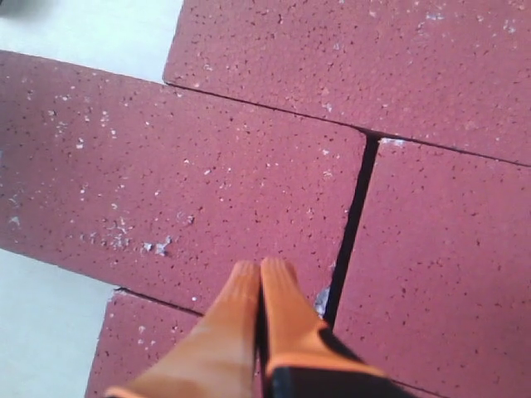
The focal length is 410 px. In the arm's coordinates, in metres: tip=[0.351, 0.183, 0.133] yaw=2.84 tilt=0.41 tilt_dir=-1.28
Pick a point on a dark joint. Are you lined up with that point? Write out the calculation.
Dark joint: pixel (352, 220)
Spot straight below the gripper: (303, 237)
Offset right in the image ≈ 0.025 m
Offset up in the image ≈ 0.011 m
Image right, in the arm's axes = (cos(yaw), sin(yaw)) = (cos(2.84), sin(2.84)) = (-0.955, 0.297)
Image up, in the arm's axes = (-sin(yaw), cos(yaw)) = (-0.297, -0.955)
Move = offset right * image right + offset up * image up = 0.025 * (-0.955, 0.297) + 0.011 * (-0.297, -0.955) = (-0.027, -0.003) m
Goal = tip + move = (0.351, 0.183) + (-0.027, -0.003) = (0.324, 0.180) m
Length of the move = sqrt((-0.027)^2 + (-0.003)^2) = 0.027 m
Lined up (within 0.02 m)? 0.027 >= 0.02, so no
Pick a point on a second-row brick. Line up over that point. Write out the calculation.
Second-row brick: pixel (191, 174)
Spot straight below the gripper: (303, 237)
Offset right in the image ≈ -0.065 m
Offset up in the image ≈ 0.033 m
Image right, in the arm's axes = (cos(yaw), sin(yaw)) = (cos(2.84), sin(2.84)) = (-0.955, 0.297)
Image up, in the arm's axes = (-sin(yaw), cos(yaw)) = (-0.297, -0.955)
Move = offset right * image right + offset up * image up = -0.065 * (-0.955, 0.297) + 0.033 * (-0.297, -0.955) = (0.052, -0.051) m
Goal = tip + move = (0.351, 0.183) + (0.052, -0.051) = (0.403, 0.132) m
Length of the move = sqrt(0.052^2 + (-0.051)^2) = 0.073 m
Lined up before moving (within 0.02 m)? 0.073 >= 0.02, so no
